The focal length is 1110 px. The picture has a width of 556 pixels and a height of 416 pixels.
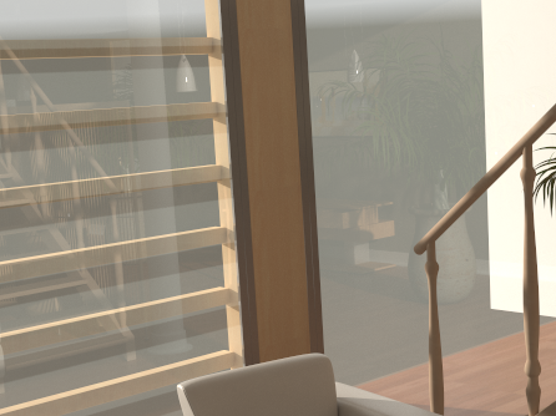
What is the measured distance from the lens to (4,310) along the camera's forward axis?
4662 mm

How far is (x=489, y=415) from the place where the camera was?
17.8 ft

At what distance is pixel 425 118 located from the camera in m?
6.44

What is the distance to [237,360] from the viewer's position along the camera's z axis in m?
5.53

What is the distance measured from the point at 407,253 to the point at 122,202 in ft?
6.56

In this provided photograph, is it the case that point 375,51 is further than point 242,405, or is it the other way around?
point 375,51

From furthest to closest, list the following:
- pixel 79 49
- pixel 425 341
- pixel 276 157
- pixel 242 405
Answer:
pixel 425 341 > pixel 276 157 > pixel 79 49 > pixel 242 405

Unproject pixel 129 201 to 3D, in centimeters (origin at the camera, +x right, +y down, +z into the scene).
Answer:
(-67, -3, 506)

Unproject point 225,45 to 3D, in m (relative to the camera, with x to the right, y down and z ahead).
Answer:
(-0.25, -0.78, 5.40)

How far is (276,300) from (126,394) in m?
0.99

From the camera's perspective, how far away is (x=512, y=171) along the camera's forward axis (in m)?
7.04

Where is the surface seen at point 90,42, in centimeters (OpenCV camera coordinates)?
(-81, -72, 490)

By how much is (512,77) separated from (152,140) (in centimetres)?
282

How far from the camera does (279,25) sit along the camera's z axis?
563 cm

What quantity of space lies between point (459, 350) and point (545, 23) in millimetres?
2220

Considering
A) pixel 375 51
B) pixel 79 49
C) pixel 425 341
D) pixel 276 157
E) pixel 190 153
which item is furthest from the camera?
pixel 425 341

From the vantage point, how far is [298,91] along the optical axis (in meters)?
5.74

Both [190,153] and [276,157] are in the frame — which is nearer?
[190,153]

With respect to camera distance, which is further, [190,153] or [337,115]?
[337,115]

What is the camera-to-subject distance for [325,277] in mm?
5944

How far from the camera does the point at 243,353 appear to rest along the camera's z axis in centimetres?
555

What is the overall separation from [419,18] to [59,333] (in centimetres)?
285

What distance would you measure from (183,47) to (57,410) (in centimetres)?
176
